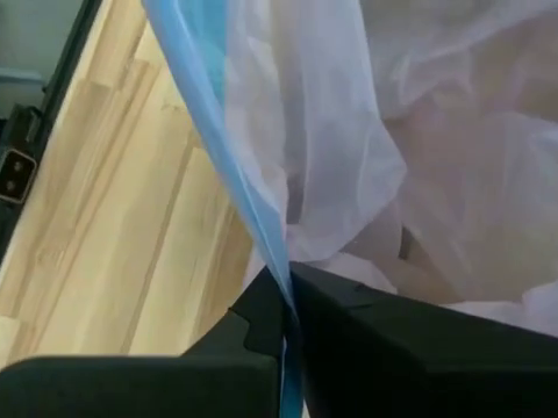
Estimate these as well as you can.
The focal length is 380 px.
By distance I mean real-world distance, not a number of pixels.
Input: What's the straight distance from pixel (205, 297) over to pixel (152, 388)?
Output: 323 millimeters
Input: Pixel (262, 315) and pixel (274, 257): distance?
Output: 27 millimeters
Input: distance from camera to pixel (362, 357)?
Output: 59 millimeters
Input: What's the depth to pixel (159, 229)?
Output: 350 millimeters
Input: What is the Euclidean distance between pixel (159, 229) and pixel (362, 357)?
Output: 317 millimeters
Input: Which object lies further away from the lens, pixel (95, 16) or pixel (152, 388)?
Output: pixel (95, 16)
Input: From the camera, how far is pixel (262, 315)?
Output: 73 millimeters
